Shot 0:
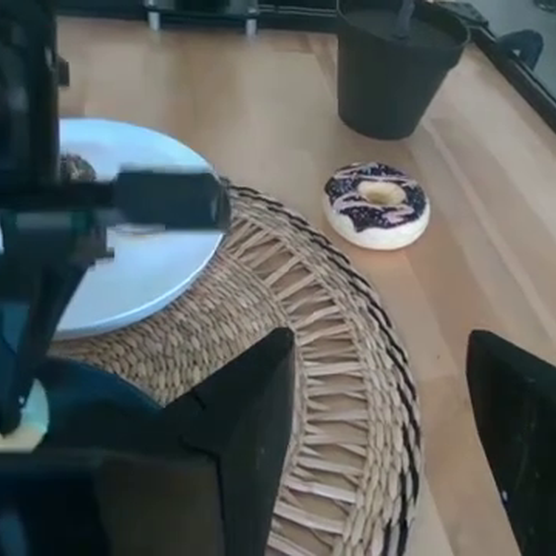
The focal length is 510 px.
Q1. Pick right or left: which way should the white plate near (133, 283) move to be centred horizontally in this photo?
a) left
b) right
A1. b)

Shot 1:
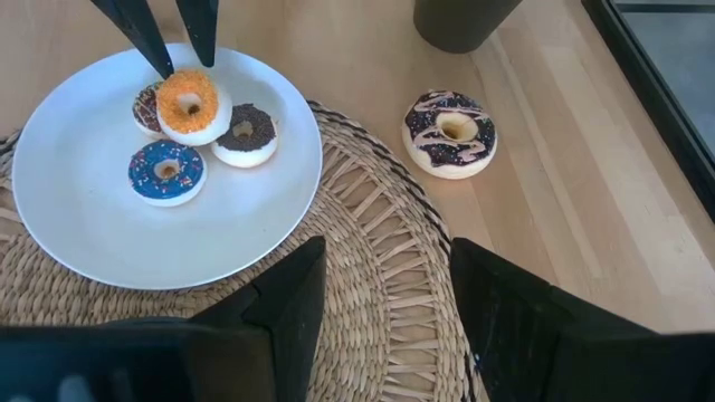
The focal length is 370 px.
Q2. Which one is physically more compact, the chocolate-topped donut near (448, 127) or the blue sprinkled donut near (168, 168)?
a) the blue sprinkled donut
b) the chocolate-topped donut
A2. a)

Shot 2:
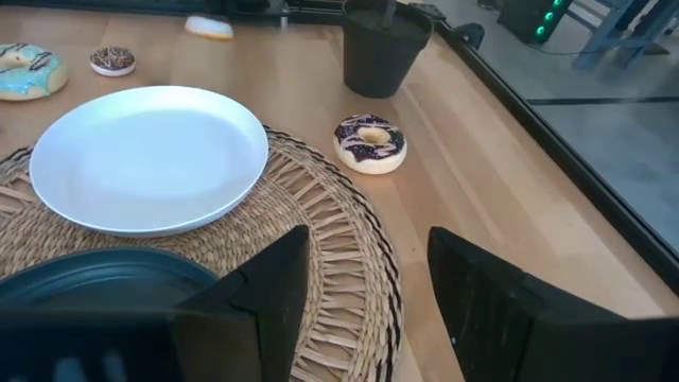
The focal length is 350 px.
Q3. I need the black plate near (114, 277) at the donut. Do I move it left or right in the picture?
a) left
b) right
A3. b)

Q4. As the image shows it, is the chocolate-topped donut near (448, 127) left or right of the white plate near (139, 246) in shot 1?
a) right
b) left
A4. a)

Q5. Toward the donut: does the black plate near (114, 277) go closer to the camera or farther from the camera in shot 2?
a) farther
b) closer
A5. a)

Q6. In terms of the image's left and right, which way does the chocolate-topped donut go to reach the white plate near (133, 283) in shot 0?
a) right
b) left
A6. b)

